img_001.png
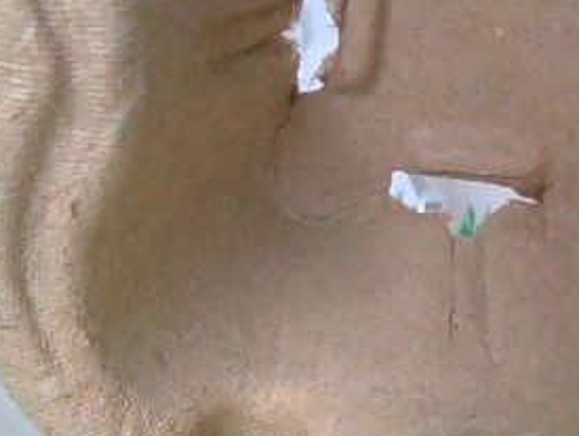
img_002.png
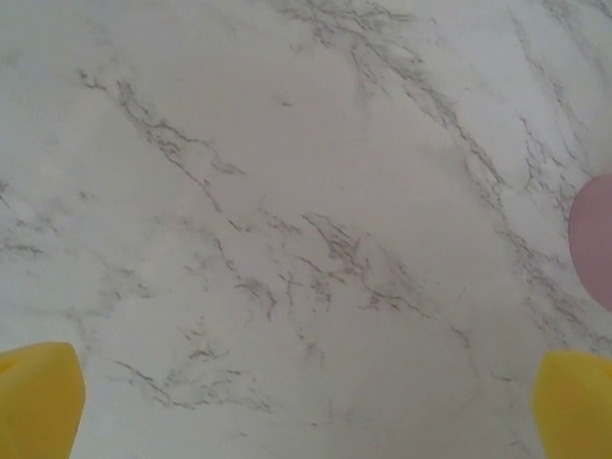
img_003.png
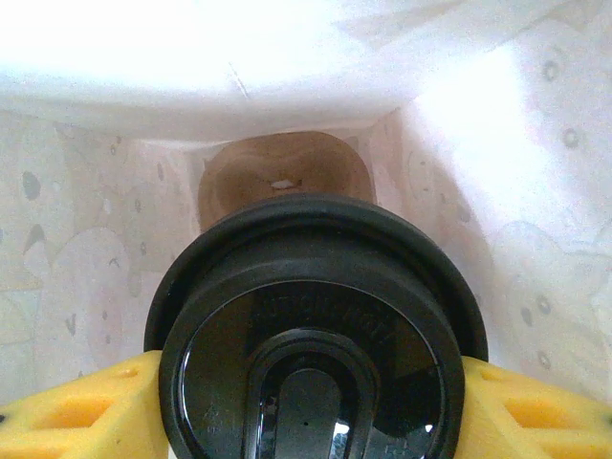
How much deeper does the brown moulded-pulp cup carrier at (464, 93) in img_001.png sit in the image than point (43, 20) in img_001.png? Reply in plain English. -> by 33 mm
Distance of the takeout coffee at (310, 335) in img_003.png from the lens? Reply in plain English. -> That's 73 mm.
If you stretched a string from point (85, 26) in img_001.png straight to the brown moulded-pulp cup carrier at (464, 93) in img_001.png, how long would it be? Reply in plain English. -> 51 mm or so.
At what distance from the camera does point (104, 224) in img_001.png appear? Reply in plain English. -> The camera is 84 mm from point (104, 224) in img_001.png.
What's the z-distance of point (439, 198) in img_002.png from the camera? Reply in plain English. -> Approximately 331 mm.
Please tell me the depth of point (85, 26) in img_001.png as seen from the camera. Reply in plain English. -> Close to 75 mm.
